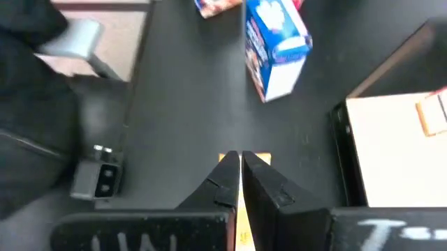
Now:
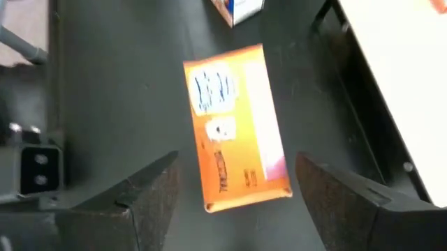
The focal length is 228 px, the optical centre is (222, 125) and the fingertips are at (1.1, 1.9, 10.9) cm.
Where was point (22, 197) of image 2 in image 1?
[93, 198]
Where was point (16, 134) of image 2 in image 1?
[97, 153]
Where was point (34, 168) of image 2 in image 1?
[102, 179]
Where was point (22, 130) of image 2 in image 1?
[101, 151]
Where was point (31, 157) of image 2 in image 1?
[102, 171]
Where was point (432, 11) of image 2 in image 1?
[421, 134]
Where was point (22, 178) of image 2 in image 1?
[97, 185]
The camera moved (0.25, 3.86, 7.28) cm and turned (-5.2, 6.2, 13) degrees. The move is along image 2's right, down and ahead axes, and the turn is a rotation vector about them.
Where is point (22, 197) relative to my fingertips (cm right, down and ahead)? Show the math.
Match in image 1: (93, 198)
Lens distortion: small
Corrected for the turn = (93, 198) rotated by (5.2, -6.2, -13) degrees = (82, 210)
Disparity in x = 82 − 22 = 60 px
Pixels from centre = 82 − 222 = -140 px
Depth = (focal length × move right − pixels from centre × move ahead) / disparity = (228 × 0.25 − (-140) × 7.28) / 60 = (57 − (-1019.2)) / 60 = 1076.2 / 60 = 17.9 cm
Right of the camera ≈ -16.0 cm
Down from the camera ≈ 5.8 cm
Offset = (right, down, depth) − fingertips = (-16.0, 5.8, 17.9) − (1.1, 1.9, 10.9) = (-17.1, 3.9, 7.0) cm
Would the fingertips close on that exact spot? no
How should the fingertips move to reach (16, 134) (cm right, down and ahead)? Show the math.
Match in image 1: (97, 153)
Lens distortion: small
Corrected for the turn = (97, 153) rotated by (5.2, -6.2, -13) degrees = (73, 165)
Disparity in x = 73 − 16 = 57 px
Pixels from centre = 73 − 222 = -149 px
Depth = (focal length × move right − pixels from centre × move ahead) / disparity = (228 × 0.25 − (-149) × 7.28) / 57 = (57 − (-1084.72)) / 57 = 1141.72 / 57 = 20.0 cm
Right of the camera ≈ -18.4 cm
Down from the camera ≈ 0.8 cm
Offset = (right, down, depth) − fingertips = (-18.4, 0.8, 20.0) − (1.1, 1.9, 10.9) = (-19.5, -1.1, 9.1) cm
Would the fingertips close on that exact spot? no
